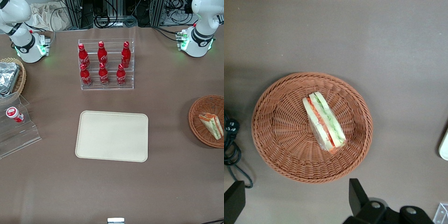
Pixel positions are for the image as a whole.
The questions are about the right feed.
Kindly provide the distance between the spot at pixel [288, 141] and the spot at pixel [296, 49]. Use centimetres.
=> ~24 cm
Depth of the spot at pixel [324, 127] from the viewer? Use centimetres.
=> The camera is 39 cm from the spot at pixel [324, 127].
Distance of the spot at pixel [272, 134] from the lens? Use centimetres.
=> Estimated at 48 cm.
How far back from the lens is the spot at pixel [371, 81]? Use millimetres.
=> 462 mm from the camera.
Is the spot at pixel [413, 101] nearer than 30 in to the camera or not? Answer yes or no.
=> yes
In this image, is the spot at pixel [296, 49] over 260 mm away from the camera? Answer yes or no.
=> yes
